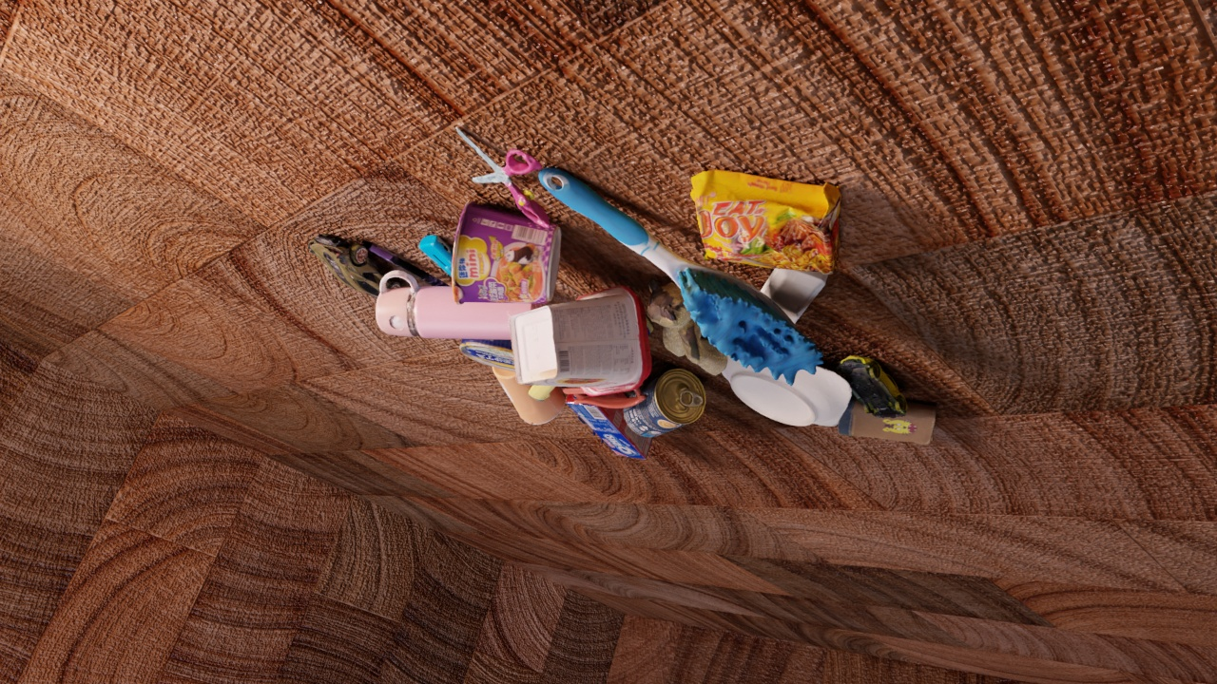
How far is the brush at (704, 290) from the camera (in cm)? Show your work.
Edge pixels: (537, 177), (819, 365)
Real size across the line of sight ~ 32.4 cm
Apparent size = sqrt((819 - 537)**2 + (365 - 177)**2) = 339 px
Focal length ~ 870 px
Distance = focal length * real size / apparent size = 870 * 32.4 / 339 = 83.2 cm
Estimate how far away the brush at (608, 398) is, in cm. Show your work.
Edge pixels: (565, 400), (644, 396)
Real size across the line of sight ~ 10.8 cm
Apparent size = sqrt((644 - 565)**2 + (400 - 396)**2) = 79 px
Distance = focal length * real size / apparent size = 870 * 10.8 / 79 = 118.9 cm
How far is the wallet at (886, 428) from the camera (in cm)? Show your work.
Edge pixels: (843, 414), (934, 425)
Real size across the line of sight ~ 11.4 cm
Apparent size = sqrt((934 - 843)**2 + (425 - 414)**2) = 92 px
Distance = focal length * real size / apparent size = 870 * 11.4 / 92 = 107.8 cm
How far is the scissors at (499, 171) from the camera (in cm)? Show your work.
Edge pixels: (458, 127), (553, 227)
Real size across the line of sight ~ 13.2 cm
Apparent size = sqrt((553 - 458)**2 + (227 - 127)**2) = 138 px
Distance = focal length * real size / apparent size = 870 * 13.2 / 138 = 83.2 cm
